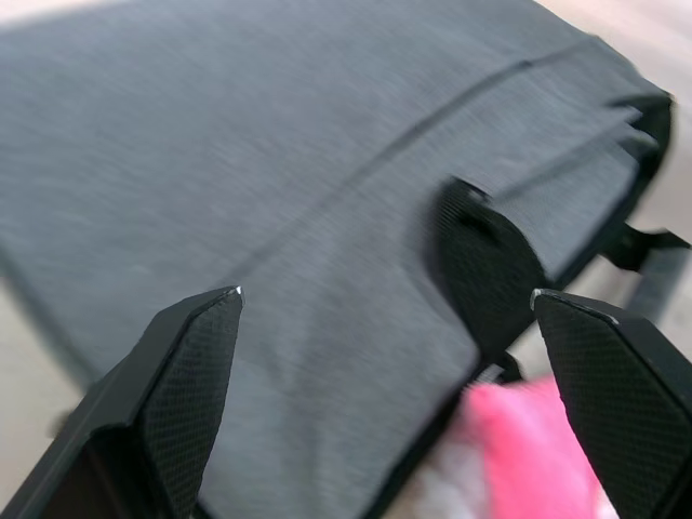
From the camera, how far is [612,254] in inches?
8.71

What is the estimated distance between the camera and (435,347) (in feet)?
0.542

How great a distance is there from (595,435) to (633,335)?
2.1cm

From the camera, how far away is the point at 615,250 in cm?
22.1

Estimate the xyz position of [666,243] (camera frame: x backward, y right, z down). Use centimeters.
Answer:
(-22.7, 17.3, -0.8)

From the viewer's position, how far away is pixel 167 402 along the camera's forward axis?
62 mm

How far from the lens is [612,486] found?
0.073 m

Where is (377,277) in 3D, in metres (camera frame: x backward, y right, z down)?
(-0.171, 0.012, 0.007)

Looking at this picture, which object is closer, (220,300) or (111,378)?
(111,378)

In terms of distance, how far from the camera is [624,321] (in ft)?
0.241

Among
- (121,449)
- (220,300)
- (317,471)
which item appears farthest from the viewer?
(317,471)

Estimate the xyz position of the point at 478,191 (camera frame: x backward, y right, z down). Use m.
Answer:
(-0.191, 0.059, -0.030)

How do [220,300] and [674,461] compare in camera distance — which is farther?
[220,300]

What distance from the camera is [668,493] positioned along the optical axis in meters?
0.062

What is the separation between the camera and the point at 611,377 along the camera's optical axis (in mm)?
72

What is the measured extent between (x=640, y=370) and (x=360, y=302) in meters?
0.110

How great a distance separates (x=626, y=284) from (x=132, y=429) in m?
0.238

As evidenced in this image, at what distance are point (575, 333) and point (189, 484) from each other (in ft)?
0.251

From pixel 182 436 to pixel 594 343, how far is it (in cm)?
7.3

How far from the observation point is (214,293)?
9.4 cm

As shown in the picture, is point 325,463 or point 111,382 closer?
point 111,382

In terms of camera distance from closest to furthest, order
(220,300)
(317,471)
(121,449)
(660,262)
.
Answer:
1. (121,449)
2. (220,300)
3. (317,471)
4. (660,262)
